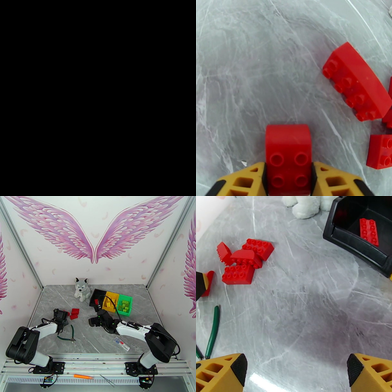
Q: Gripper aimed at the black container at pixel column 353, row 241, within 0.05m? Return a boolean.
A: false
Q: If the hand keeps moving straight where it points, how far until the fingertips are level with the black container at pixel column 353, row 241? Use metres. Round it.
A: 0.13m
